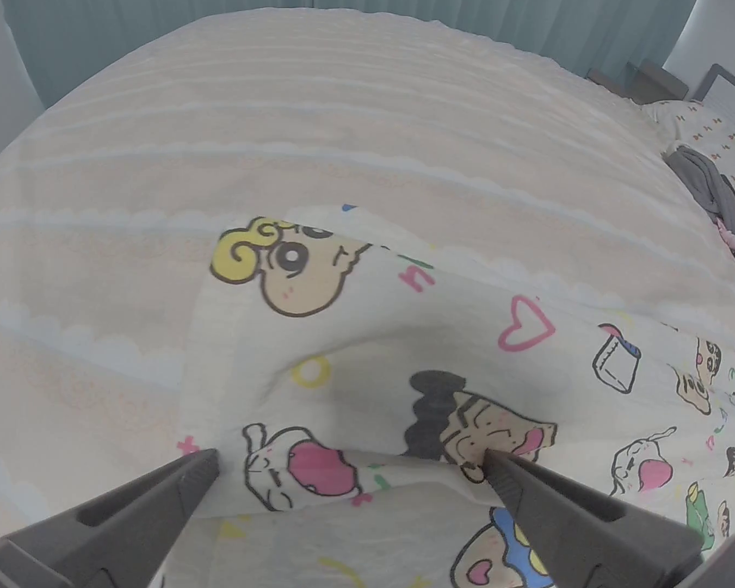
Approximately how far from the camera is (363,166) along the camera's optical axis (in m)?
0.173

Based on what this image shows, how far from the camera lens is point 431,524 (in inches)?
2.64

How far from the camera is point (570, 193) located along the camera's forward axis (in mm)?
201

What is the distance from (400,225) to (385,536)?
0.136 meters

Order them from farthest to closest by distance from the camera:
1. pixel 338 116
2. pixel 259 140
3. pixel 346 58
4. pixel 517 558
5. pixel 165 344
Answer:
pixel 346 58 > pixel 338 116 > pixel 259 140 > pixel 165 344 > pixel 517 558

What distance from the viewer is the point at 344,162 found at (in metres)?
0.173

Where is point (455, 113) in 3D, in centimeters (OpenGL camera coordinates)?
(8.6, 17.6, -24.5)

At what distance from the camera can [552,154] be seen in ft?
0.775

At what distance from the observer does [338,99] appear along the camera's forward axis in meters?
0.232

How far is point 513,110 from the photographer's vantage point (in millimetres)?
286

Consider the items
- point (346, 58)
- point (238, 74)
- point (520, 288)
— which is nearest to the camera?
point (520, 288)

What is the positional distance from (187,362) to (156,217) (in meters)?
0.095

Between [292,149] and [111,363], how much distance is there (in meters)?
0.163

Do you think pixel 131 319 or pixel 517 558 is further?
pixel 131 319

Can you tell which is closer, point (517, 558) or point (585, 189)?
point (517, 558)

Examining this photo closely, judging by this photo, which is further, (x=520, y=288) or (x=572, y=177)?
(x=572, y=177)

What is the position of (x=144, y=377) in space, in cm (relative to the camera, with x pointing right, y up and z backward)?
(-8.6, -3.1, -8.7)

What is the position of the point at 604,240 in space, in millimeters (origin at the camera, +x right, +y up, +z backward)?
(177, 43, -175)

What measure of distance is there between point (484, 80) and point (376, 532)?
19.67 inches

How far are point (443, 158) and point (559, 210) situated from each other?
93 mm

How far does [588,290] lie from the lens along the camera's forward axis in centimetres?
14.4

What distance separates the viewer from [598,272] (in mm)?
155

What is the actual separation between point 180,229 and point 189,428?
0.335ft
